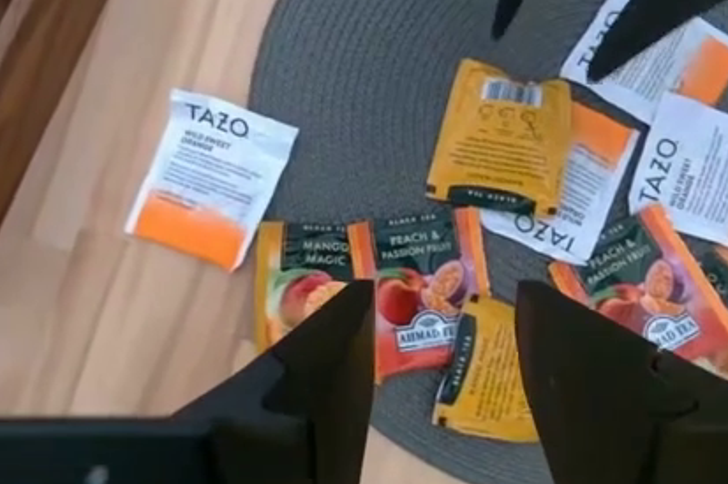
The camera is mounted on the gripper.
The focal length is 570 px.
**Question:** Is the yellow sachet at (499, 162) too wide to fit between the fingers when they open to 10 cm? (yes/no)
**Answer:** No.

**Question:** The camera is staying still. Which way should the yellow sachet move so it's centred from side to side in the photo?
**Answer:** left

